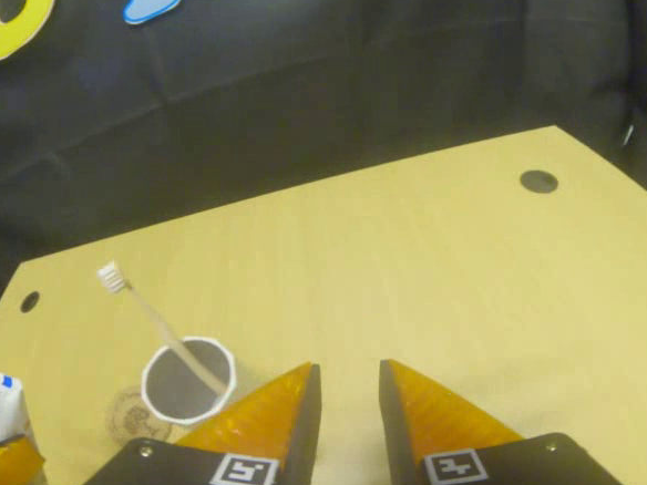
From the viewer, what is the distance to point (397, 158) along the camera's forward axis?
637mm

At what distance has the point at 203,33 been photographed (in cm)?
44.1

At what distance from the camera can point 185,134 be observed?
0.56 m

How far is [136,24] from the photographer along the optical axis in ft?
1.34

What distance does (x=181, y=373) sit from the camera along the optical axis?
0.25 m

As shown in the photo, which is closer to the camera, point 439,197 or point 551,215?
point 551,215

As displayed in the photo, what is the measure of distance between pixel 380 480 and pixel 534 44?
0.78 meters

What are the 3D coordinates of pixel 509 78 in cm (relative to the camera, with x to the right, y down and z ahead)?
(35.3, -35.2, 54.6)

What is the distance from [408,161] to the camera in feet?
1.82

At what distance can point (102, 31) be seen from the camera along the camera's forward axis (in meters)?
0.40

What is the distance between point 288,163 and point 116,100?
0.34 m

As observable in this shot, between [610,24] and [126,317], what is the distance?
98.1 centimetres

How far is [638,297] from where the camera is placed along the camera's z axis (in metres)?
0.26

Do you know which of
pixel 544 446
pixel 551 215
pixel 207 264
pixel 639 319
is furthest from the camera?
pixel 207 264

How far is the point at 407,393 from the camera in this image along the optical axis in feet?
0.39

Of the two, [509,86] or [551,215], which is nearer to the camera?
[551,215]

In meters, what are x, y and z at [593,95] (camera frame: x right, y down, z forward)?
(0.539, -0.324, 0.503)

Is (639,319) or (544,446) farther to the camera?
(639,319)

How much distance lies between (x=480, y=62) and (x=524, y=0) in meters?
0.18

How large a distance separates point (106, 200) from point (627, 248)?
85.8 centimetres

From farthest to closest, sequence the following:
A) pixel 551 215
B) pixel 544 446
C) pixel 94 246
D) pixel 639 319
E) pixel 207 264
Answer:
pixel 94 246 → pixel 207 264 → pixel 551 215 → pixel 639 319 → pixel 544 446

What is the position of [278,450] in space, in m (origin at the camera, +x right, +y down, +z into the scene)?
(-0.014, 0.069, 0.087)

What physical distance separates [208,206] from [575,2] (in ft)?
2.78
